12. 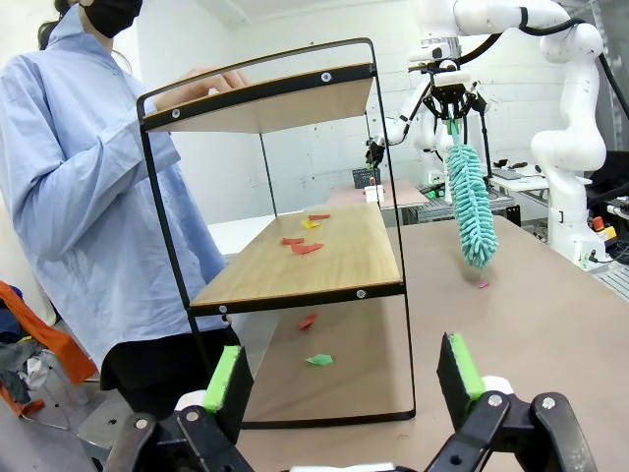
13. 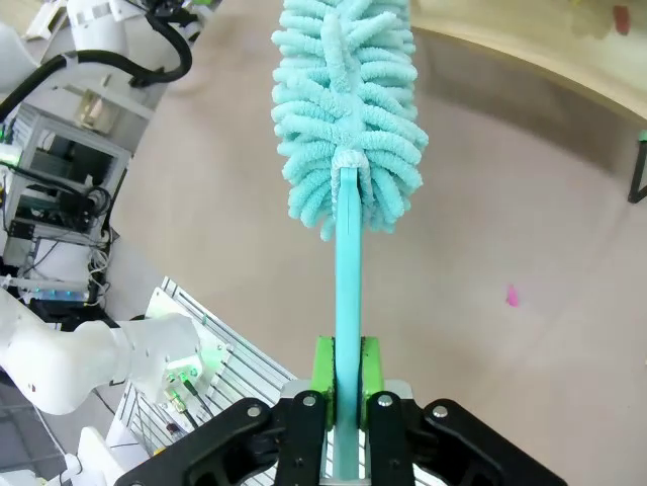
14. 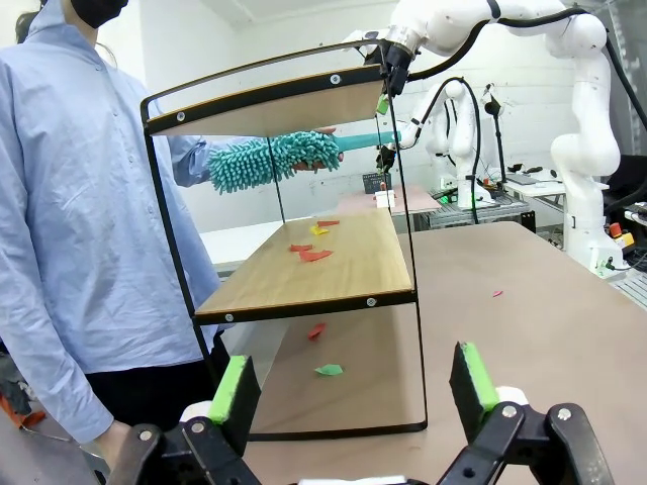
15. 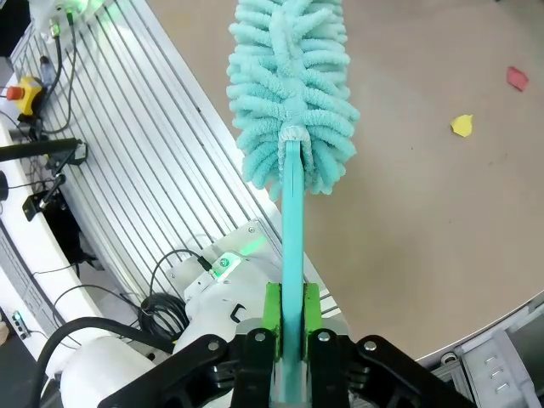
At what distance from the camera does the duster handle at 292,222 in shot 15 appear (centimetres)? 12.6 centimeters
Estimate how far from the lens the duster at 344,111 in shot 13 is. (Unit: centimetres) 12.8 centimeters
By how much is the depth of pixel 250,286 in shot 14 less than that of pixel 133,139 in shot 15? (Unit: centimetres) 19.9 centimeters
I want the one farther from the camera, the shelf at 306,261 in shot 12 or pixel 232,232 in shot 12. pixel 232,232 in shot 12
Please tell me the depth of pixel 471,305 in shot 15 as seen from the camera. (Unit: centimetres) 35.1 centimeters
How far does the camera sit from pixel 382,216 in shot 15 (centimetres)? 35.4 centimeters
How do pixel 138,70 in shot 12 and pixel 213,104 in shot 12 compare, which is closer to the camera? pixel 213,104 in shot 12
